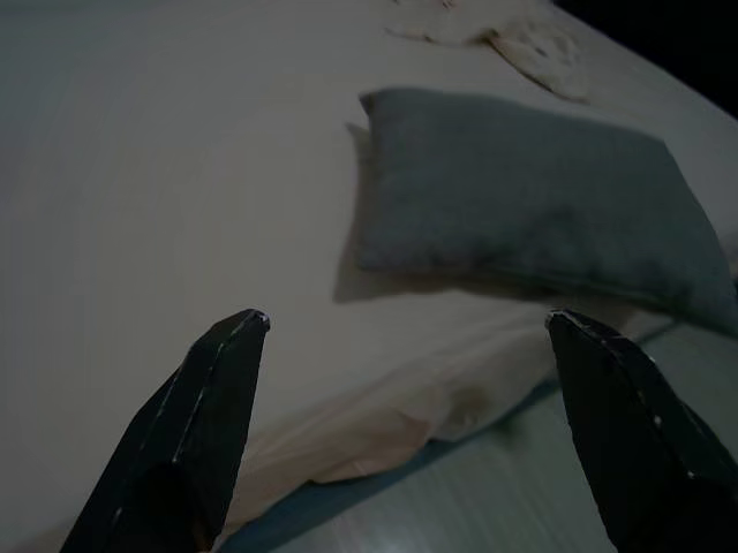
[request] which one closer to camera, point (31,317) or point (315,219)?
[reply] Looks like point (31,317).
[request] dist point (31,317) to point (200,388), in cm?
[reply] Roughly 41.8 centimetres.
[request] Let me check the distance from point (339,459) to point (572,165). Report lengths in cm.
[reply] ~37.1 centimetres
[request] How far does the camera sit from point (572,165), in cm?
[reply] It's 46.3 centimetres away.
